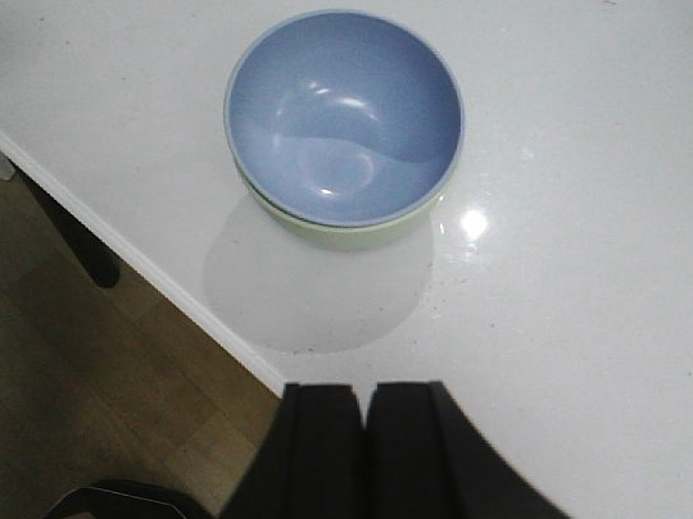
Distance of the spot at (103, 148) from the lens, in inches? About 17.3 inches
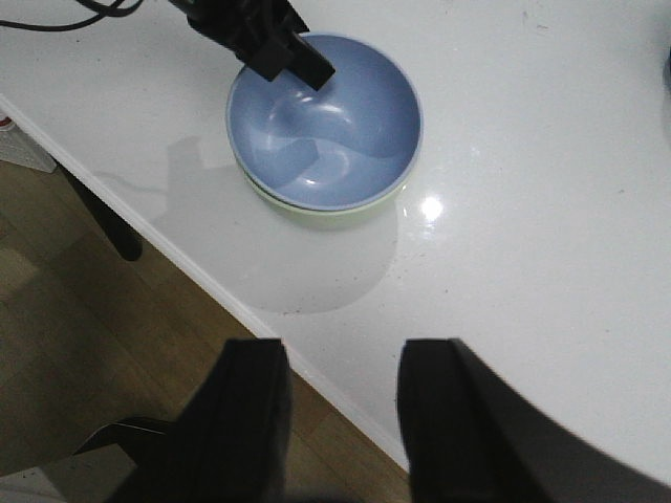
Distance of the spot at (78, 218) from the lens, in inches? About 51.9 inches
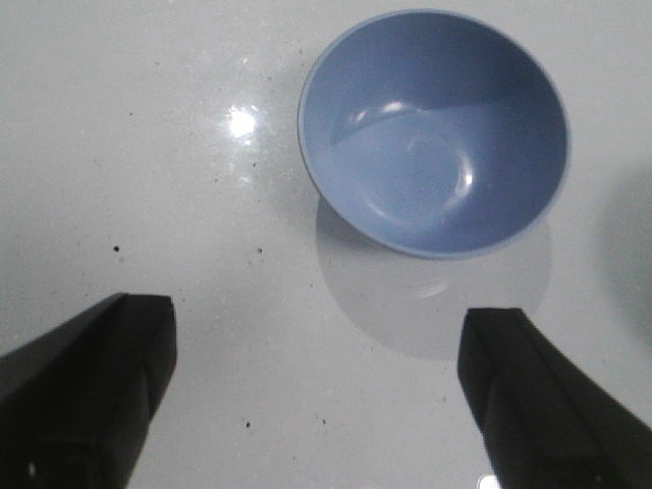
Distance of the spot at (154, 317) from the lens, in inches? About 3.9 inches
